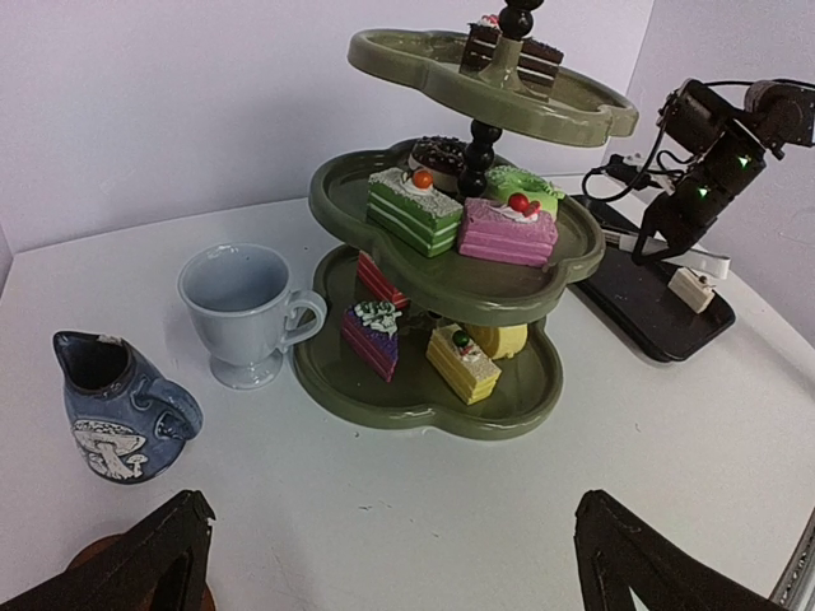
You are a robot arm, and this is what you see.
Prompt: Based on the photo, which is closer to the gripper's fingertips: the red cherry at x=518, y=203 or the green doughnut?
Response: The red cherry

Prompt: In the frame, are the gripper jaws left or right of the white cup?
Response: Right

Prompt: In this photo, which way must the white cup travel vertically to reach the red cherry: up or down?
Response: Up

